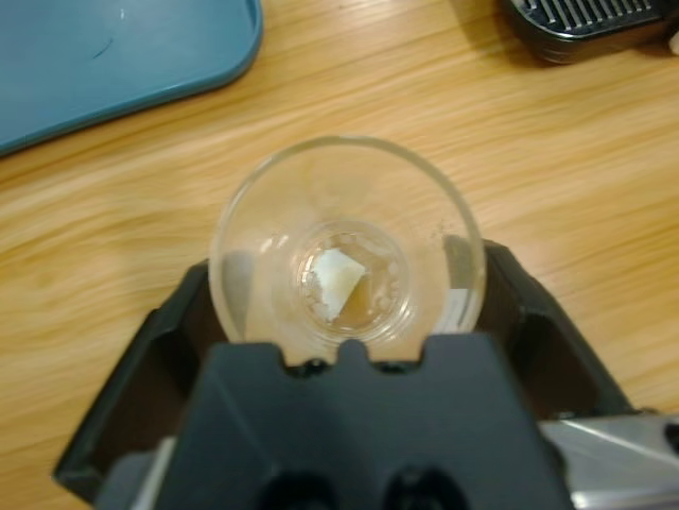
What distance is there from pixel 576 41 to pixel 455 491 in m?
0.203

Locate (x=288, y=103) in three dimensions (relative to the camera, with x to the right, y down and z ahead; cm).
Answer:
(-3.2, -9.4, 17.2)

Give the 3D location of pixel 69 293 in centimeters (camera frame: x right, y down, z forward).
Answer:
(-14.7, 1.0, 16.6)

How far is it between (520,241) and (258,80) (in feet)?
0.545

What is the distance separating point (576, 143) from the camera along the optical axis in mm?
169

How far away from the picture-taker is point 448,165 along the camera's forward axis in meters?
0.169

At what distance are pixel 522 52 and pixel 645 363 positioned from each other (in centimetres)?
17.9

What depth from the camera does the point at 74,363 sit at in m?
0.163

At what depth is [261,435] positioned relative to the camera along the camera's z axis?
0.147 ft

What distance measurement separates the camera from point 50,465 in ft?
0.522

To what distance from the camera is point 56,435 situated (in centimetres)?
16.0

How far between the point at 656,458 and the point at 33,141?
0.264 m

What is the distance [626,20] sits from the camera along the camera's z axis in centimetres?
14.6

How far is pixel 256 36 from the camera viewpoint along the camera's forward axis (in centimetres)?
16.5

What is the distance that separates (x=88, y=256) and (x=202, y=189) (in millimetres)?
70

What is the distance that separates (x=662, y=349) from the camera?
0.160 m

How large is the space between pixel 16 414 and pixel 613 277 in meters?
0.325

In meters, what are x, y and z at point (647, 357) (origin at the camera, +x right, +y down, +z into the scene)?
(0.156, 0.042, 0.160)
